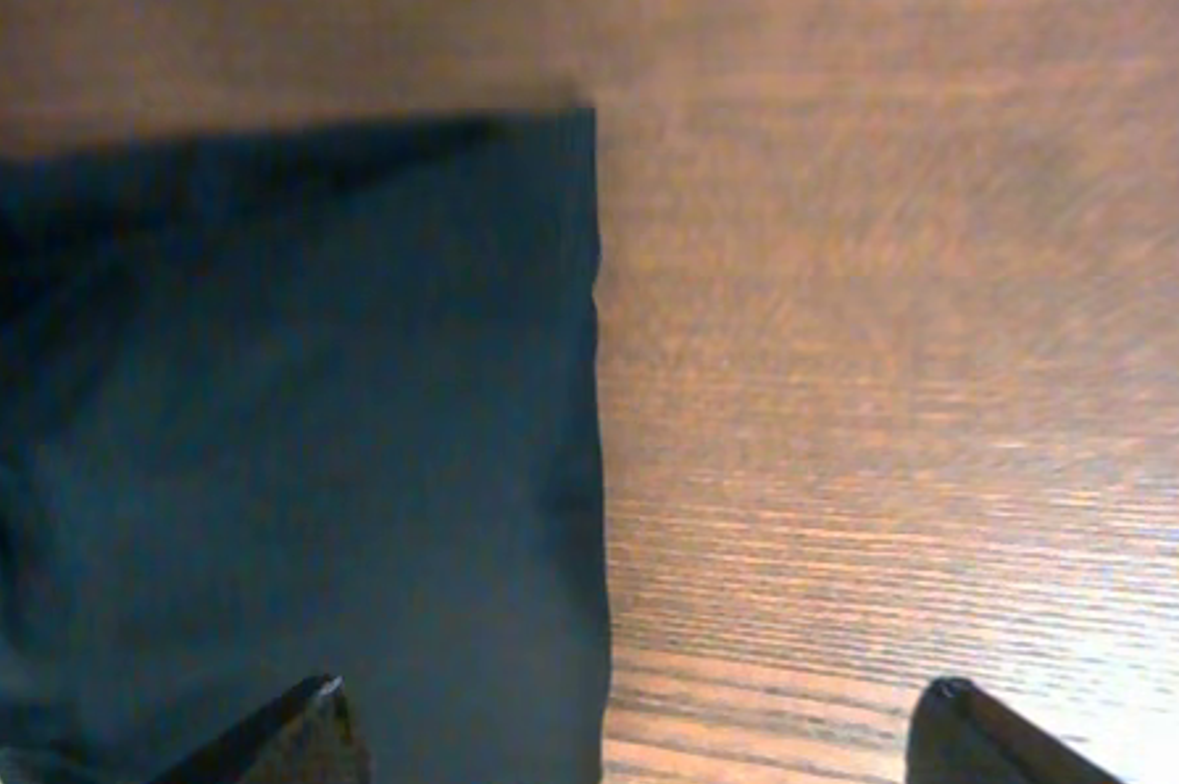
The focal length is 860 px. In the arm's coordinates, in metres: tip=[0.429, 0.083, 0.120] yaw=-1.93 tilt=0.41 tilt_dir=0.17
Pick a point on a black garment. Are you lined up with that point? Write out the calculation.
Black garment: pixel (198, 422)
Where the gripper would land: (743, 505)
Gap right in the picture: about -0.144 m
Gap up in the picture: about 0.021 m
Picture right, in the arm's axes = (cos(yaw), sin(yaw)) = (cos(-1.93), sin(-1.93)) = (-0.352, -0.936)
Picture up, in the arm's axes = (-sin(yaw), cos(yaw)) = (0.936, -0.352)
Move = gap right * picture right + gap up * picture up = -0.144 * (-0.352, -0.936) + 0.021 * (0.936, -0.352) = (0.070, 0.127) m
New position = tip + move = (0.429, 0.083) + (0.070, 0.127) = (0.499, 0.210) m
Length of the move = sqrt(0.070^2 + 0.127^2) = 0.145 m
Lined up (within 0.02 m)? 0.145 >= 0.02, so no
